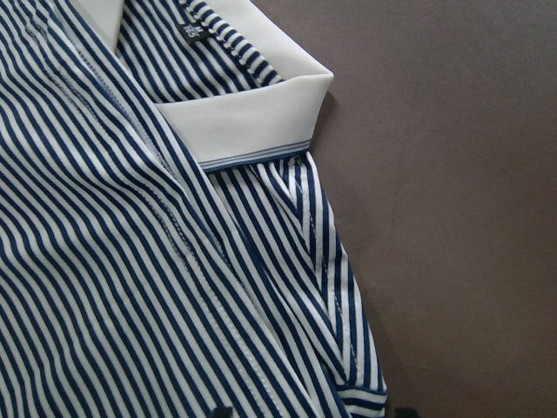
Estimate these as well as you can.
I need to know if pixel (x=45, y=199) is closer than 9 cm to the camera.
nope
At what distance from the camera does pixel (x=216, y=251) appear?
19.6 cm
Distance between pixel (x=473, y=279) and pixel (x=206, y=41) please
18.2 cm
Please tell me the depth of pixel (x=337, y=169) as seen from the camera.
20.2 cm
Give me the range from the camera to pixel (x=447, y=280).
18.5 cm
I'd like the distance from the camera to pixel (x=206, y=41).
22.1 cm
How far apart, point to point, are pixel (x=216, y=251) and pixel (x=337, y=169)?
7.2 cm
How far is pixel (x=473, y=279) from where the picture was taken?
18.4 cm
